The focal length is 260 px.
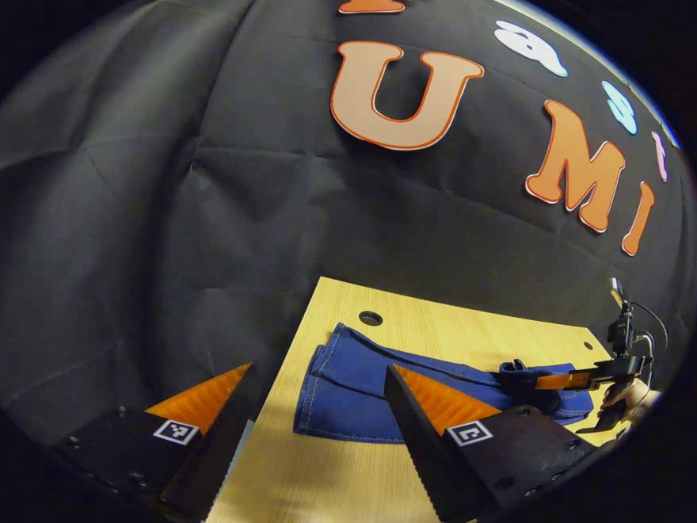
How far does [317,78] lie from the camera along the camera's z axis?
411 millimetres

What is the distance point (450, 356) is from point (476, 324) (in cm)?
21.8

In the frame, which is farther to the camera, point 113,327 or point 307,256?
point 307,256

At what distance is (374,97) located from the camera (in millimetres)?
426

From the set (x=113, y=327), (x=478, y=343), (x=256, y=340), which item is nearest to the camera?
(x=113, y=327)

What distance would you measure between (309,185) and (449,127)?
13.70 inches

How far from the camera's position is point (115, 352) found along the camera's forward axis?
0.356m

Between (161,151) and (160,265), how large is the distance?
0.951 feet

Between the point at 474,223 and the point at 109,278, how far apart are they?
0.814m

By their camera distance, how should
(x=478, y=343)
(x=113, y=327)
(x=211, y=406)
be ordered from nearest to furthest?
(x=211, y=406) → (x=113, y=327) → (x=478, y=343)

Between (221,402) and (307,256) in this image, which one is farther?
(307,256)

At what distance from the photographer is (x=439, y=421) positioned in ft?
0.265

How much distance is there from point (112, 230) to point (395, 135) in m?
0.610

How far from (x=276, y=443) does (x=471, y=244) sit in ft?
1.989

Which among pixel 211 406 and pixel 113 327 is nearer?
pixel 211 406

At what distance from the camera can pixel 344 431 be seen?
24.5 cm

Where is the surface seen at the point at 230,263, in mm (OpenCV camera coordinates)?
(-285, 6, 570)

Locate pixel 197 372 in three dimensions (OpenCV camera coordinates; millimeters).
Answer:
(-424, 366, 570)

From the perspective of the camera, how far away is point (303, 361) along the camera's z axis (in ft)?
1.190

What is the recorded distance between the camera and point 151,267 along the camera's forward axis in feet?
1.443

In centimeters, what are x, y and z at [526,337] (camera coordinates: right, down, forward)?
(54.2, 25.2, 59.4)

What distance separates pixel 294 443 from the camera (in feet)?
0.711

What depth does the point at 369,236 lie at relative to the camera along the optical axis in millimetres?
605
